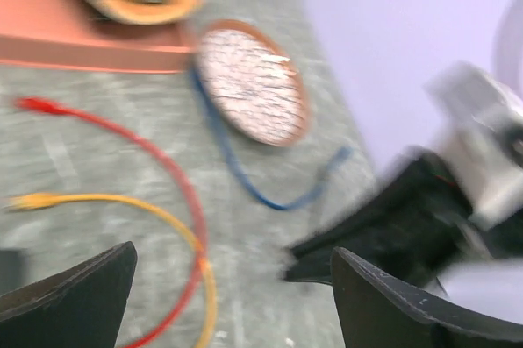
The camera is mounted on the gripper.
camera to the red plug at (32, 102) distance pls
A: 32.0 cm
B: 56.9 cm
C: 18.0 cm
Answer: A
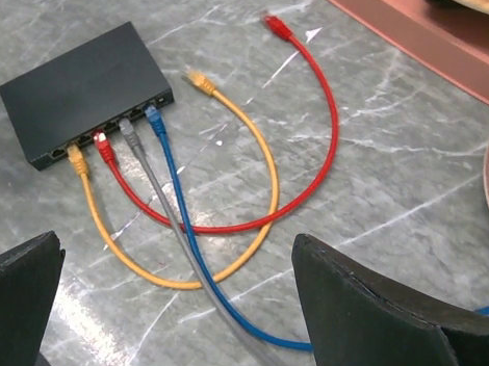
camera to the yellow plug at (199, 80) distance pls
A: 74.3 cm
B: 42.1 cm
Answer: B
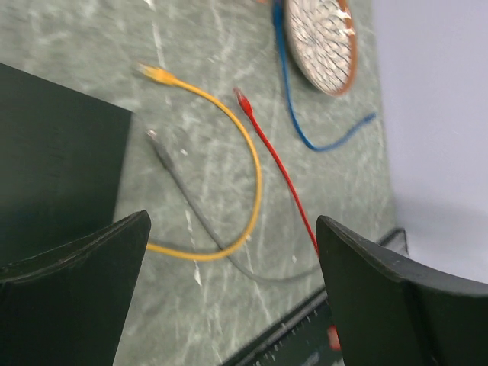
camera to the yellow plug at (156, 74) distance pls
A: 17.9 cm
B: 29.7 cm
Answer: B
